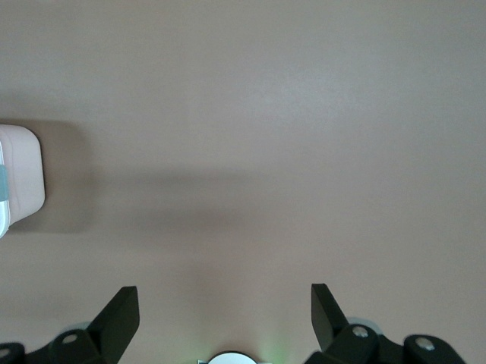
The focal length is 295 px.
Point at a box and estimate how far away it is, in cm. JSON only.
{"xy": [22, 178], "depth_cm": 56.5}
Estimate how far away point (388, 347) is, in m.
0.102
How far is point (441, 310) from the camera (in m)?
0.675
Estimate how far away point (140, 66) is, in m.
0.603
